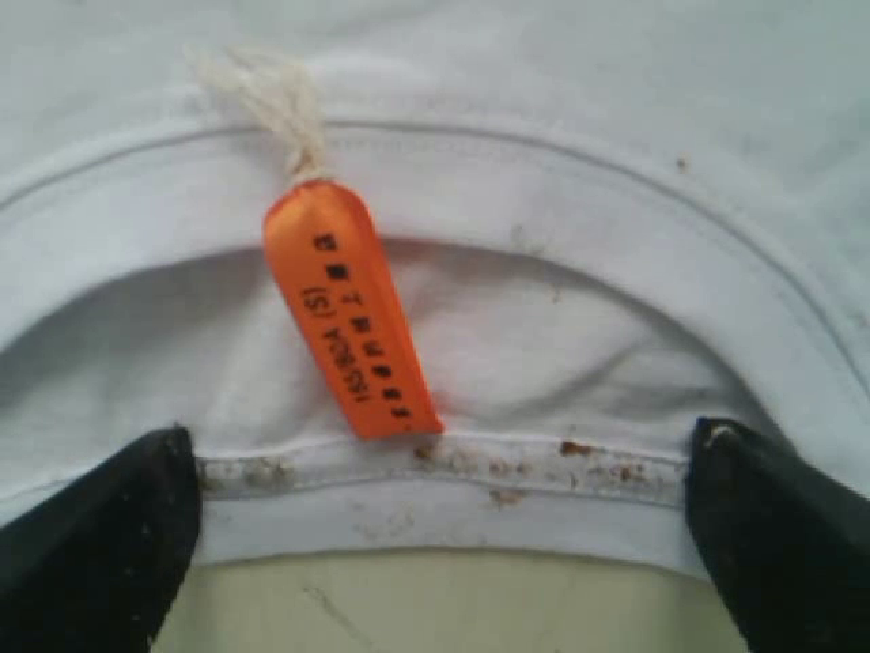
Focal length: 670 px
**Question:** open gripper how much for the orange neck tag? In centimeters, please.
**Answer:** 1.5

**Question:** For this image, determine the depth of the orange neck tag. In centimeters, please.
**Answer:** 9.7

